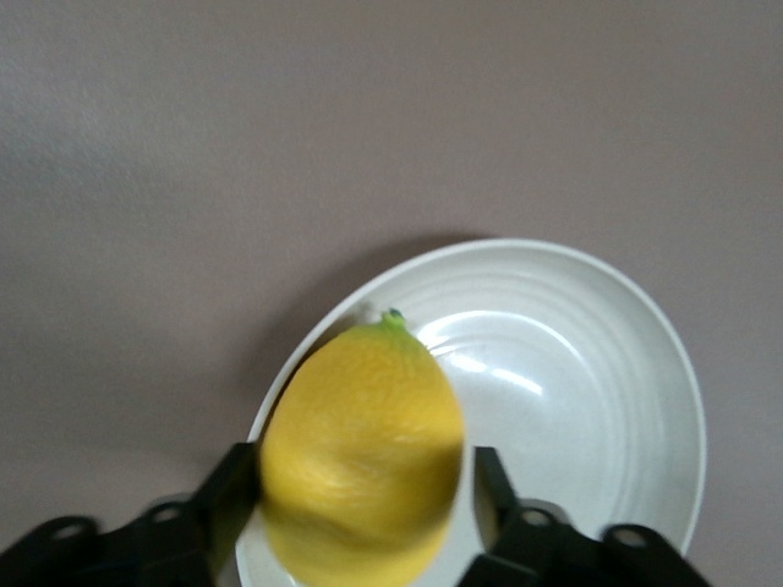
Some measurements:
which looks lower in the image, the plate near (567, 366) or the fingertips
The fingertips.

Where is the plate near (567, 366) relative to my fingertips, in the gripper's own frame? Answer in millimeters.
82 to the right, 31 up, 35 forward

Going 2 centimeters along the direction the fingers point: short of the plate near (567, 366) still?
Yes.

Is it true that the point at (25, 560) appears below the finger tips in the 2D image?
Yes.

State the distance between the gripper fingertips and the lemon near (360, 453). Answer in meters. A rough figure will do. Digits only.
0.04

